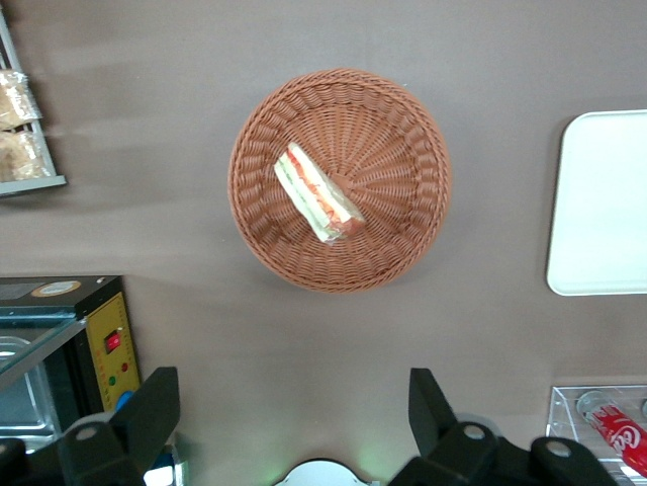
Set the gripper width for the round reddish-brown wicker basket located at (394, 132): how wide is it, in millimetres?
Just about 290 millimetres.
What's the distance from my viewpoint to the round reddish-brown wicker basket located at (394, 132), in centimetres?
Approximately 53.2 centimetres.
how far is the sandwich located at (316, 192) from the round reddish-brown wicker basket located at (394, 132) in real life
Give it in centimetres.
That's roughly 14.4 centimetres.
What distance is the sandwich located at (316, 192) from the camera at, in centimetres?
Maybe 48.7 centimetres.
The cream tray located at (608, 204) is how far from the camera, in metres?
The cream tray located at (608, 204) sits about 0.560 metres away.
